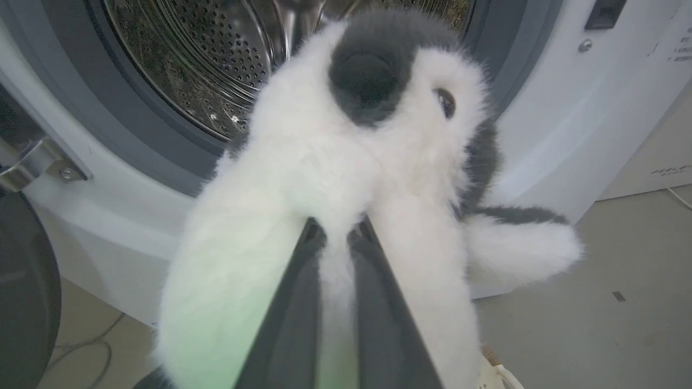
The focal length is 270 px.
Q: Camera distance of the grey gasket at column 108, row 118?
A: 18.3 centimetres or so.
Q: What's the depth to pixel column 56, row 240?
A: I'd estimate 23.9 centimetres.
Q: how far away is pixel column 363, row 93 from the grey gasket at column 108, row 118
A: Best guess: 19.5 centimetres.
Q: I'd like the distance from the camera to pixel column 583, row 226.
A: Approximately 59.4 centimetres.
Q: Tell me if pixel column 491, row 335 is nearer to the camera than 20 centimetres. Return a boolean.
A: false
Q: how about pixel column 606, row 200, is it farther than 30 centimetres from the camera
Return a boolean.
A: true
